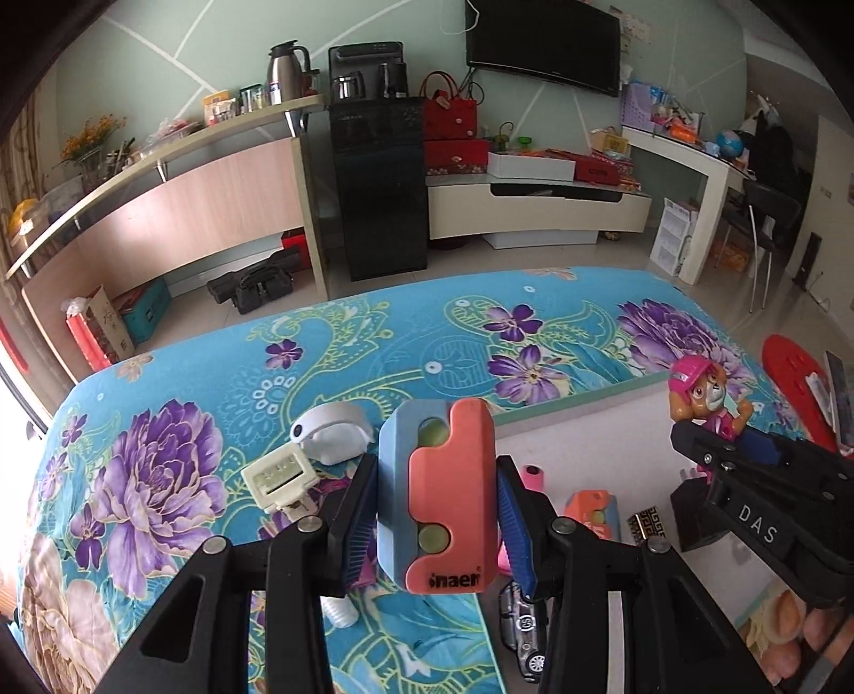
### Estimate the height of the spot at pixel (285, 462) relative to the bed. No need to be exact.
The spot at pixel (285, 462) is 2 cm above the bed.

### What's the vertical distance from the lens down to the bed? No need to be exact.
The lens's height over the bed is 22 cm.

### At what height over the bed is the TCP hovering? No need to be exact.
To bring its tips level with the bed, the hand must descend 10 cm.

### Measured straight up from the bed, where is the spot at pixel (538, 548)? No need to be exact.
Relative to the bed, the height of the spot at pixel (538, 548) is 14 cm.

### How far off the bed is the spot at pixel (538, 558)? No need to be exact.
Relative to the bed, the height of the spot at pixel (538, 558) is 14 cm.

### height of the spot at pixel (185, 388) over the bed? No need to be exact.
Relative to the bed, the height of the spot at pixel (185, 388) is 0 cm.

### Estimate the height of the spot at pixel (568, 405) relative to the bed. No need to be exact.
Measured up from the bed, the spot at pixel (568, 405) is at 2 cm.

